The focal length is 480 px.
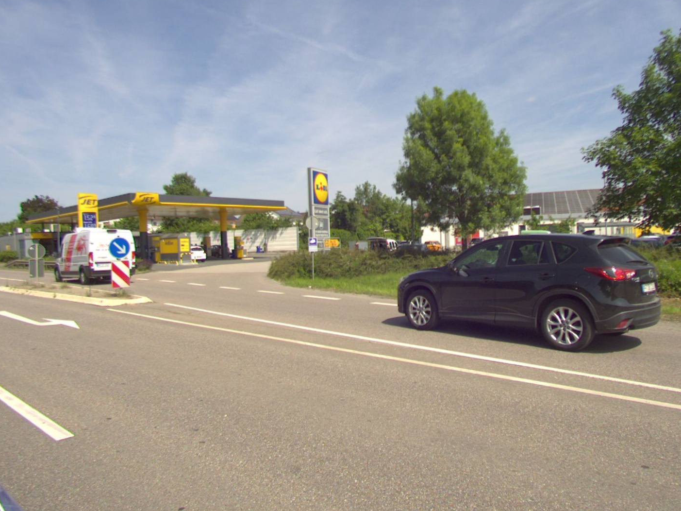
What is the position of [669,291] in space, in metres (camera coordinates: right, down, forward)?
(3.97, 0.43, 5.62)

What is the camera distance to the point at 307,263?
22.8 meters

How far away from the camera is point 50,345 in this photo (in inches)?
325

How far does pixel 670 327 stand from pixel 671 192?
14.4 meters

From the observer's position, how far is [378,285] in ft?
61.6

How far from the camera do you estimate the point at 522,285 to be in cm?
712

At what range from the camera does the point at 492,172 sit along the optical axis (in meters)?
19.1

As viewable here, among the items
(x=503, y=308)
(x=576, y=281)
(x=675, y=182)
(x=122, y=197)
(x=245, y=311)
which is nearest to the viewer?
(x=576, y=281)

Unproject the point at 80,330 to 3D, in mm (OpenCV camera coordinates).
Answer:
(-5003, 1392, 9719)

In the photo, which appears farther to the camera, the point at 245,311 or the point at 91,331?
the point at 245,311

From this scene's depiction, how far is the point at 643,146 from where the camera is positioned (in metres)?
17.6

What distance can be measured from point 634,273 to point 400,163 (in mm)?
16400

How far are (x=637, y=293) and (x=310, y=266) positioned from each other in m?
17.6

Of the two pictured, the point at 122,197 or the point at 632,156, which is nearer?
the point at 632,156

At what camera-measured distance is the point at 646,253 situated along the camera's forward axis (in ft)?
19.5

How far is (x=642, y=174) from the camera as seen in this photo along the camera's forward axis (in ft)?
56.4

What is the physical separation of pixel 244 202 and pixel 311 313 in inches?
1541

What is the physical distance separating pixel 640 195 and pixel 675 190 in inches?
48.6

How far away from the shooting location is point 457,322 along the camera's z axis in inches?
314

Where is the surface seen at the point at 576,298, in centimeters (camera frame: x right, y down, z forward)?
(326, 57, 650)

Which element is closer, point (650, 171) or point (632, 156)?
point (650, 171)

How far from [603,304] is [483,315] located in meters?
1.82

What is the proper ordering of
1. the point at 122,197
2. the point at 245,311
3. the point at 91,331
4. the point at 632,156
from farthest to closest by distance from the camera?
the point at 122,197 > the point at 632,156 > the point at 245,311 > the point at 91,331
